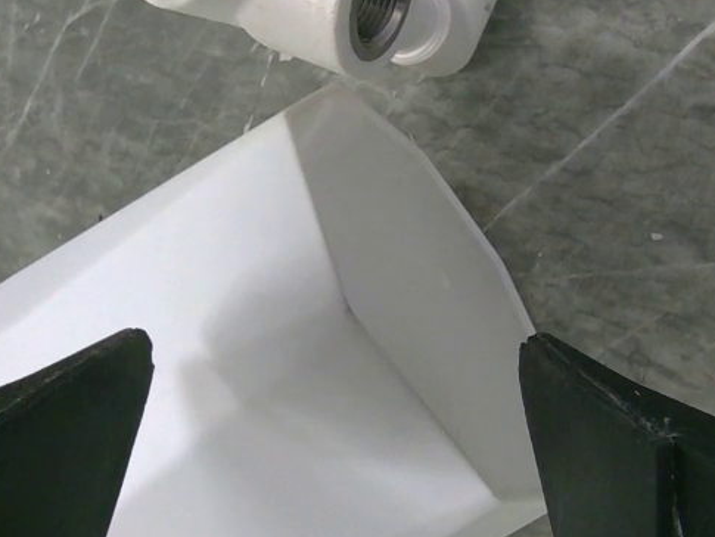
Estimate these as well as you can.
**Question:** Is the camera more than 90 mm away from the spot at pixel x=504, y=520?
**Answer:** Yep

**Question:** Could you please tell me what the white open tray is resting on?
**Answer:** A grey, marble-patterned surface.

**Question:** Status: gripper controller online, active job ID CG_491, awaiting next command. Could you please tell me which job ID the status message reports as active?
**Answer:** The active job ID is CG_491.

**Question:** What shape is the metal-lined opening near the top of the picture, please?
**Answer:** Round, with a threaded inside.

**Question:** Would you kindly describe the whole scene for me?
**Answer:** A white, open tray with raised sides lies on a grey surface with pale streaks. At the top edge are white, rounded parts, one with a threaded metal opening. Two dark gripper fingers reach in from the lower left and lower right.

